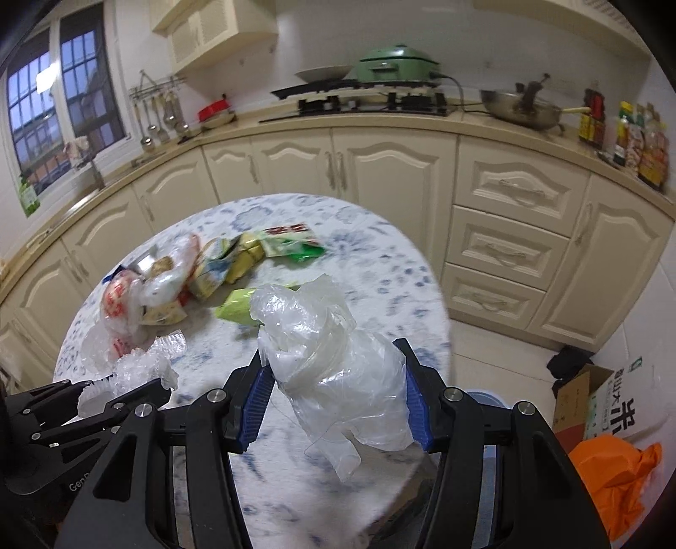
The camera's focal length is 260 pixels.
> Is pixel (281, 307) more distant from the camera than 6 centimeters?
Yes
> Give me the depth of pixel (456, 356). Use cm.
About 88.7 centimeters
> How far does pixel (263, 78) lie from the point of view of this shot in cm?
About 123.3 centimeters
